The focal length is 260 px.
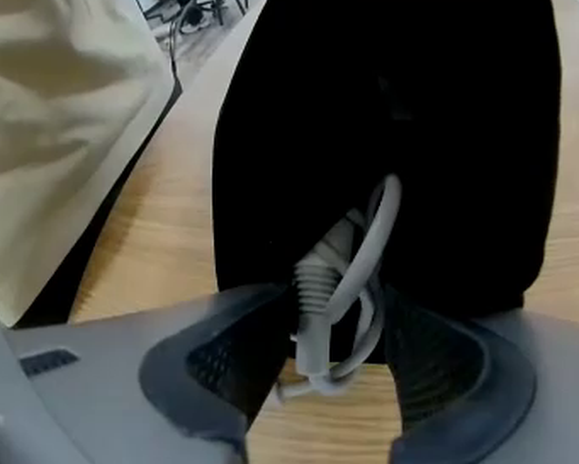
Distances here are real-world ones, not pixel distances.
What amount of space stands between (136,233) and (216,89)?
0.17 m

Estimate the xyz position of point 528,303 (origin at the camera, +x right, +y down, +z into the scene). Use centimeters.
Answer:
(13.8, 5.4, 11.8)

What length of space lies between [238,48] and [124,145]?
193mm

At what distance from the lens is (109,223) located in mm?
209

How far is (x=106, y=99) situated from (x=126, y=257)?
0.484ft

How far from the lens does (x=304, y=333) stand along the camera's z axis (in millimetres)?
112

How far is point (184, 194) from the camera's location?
0.20 m

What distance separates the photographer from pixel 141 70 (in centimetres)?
23.0

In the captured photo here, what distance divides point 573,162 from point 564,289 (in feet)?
0.38

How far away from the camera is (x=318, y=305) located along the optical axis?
110 mm

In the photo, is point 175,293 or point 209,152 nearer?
point 175,293

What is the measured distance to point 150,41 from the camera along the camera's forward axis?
0.24m

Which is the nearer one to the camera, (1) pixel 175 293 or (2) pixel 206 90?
(1) pixel 175 293

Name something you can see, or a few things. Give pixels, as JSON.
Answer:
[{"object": "bag", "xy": [391, 51]}, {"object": "grey-white power cord", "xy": [343, 284]}]

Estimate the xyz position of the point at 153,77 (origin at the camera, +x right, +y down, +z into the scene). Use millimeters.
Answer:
(-164, -163, 247)

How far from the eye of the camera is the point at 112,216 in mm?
210

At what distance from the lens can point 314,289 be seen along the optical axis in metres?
0.11

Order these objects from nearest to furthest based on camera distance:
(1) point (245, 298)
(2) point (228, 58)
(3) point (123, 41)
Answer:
(1) point (245, 298)
(3) point (123, 41)
(2) point (228, 58)
